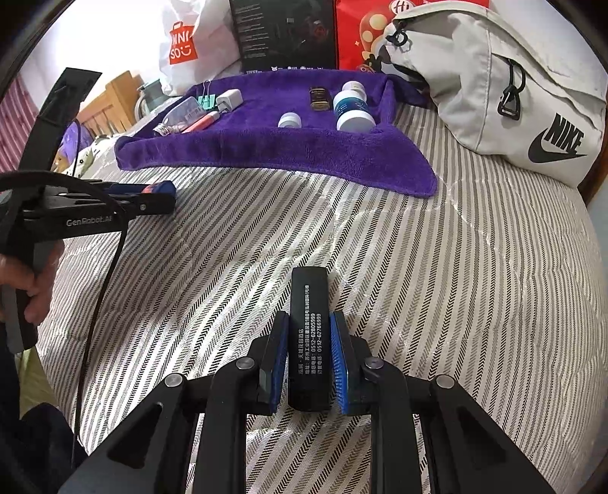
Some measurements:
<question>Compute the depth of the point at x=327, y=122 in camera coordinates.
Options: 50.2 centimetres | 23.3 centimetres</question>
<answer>23.3 centimetres</answer>
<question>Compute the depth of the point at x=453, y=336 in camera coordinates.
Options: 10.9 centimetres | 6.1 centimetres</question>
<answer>10.9 centimetres</answer>
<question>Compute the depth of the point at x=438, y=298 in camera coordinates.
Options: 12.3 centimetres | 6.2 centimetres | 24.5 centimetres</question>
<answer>12.3 centimetres</answer>
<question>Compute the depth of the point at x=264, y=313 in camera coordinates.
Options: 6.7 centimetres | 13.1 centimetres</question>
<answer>13.1 centimetres</answer>
